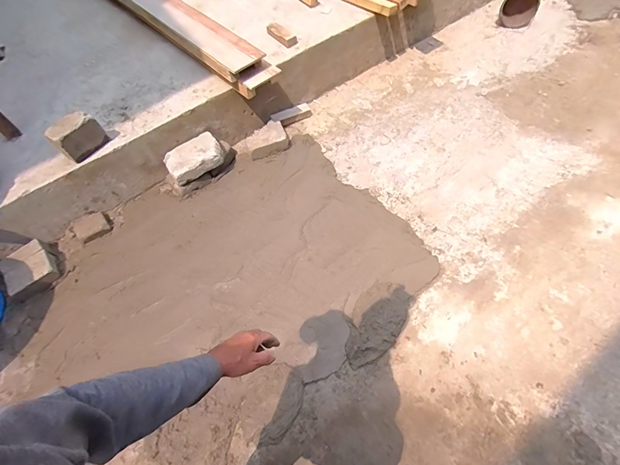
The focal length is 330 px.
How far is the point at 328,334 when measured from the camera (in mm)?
1419

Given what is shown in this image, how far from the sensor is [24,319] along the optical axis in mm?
1595

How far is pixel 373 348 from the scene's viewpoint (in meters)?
1.352

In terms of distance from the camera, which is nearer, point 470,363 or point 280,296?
point 470,363

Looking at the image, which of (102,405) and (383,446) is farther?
(383,446)

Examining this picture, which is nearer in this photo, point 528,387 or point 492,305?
point 528,387

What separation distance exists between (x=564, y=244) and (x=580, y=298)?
0.263m

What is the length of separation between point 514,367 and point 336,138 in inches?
58.31

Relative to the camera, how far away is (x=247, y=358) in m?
0.574

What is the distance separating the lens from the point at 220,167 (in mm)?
1893

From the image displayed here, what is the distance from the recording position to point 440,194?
1771 millimetres

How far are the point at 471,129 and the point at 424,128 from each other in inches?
10.88

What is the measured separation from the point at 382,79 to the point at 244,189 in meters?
1.304

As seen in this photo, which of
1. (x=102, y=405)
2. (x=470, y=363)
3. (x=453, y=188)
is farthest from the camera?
(x=453, y=188)

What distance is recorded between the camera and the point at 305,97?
2.233 meters

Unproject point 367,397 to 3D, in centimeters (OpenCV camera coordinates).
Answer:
(21.7, 62.6, 127.3)

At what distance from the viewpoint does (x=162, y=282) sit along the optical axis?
5.227 ft

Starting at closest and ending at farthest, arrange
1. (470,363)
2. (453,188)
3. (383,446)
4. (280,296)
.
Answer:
(383,446) < (470,363) < (280,296) < (453,188)

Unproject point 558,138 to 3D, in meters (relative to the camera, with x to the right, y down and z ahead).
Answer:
(1.451, -0.551, 1.966)

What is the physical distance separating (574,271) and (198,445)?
1.733 metres

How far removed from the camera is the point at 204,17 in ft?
6.313

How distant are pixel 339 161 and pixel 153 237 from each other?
1.111 m

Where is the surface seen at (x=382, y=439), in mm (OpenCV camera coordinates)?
(257, 736, 1196)
